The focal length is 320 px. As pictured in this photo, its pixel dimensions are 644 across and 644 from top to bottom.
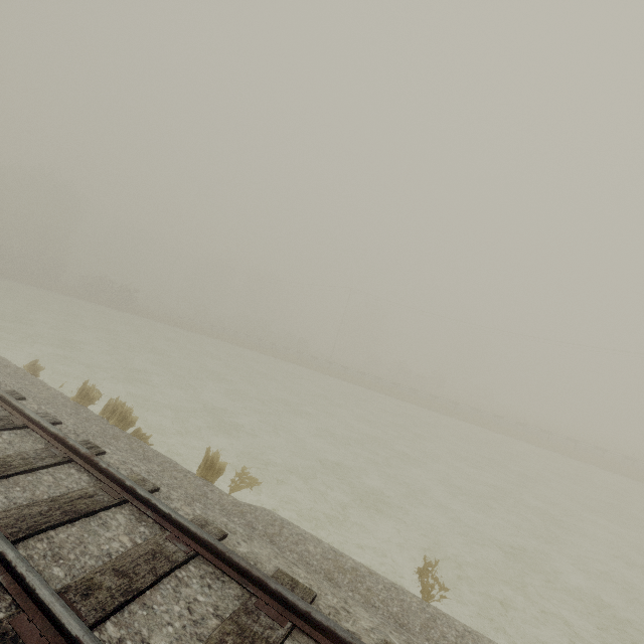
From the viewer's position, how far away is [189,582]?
3590mm

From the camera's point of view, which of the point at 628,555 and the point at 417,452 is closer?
the point at 628,555

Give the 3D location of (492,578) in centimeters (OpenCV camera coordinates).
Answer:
(400, 601, 755)

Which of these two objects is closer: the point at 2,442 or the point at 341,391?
the point at 2,442

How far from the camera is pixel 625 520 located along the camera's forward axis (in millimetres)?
14055

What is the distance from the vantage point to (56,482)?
457 centimetres

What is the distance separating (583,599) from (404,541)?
14.3 feet

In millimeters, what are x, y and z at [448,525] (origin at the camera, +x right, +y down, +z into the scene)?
(3726, 6012, 9500)

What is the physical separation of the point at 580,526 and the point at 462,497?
4.60m

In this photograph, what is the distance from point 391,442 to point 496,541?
7.35 m

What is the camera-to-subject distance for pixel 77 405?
769 centimetres

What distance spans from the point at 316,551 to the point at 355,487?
575 cm

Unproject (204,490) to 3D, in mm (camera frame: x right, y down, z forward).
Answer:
(-2066, 2971, 5676)

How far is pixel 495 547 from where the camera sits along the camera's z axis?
354 inches

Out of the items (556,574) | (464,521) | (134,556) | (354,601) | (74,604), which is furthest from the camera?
(464,521)

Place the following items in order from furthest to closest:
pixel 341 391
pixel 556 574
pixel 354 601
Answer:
pixel 341 391, pixel 556 574, pixel 354 601

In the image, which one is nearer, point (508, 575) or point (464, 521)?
point (508, 575)

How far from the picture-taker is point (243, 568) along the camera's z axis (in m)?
3.72

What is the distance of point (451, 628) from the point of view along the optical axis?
4.21 metres

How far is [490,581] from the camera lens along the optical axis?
7410 millimetres

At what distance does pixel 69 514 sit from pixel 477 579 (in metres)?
8.24
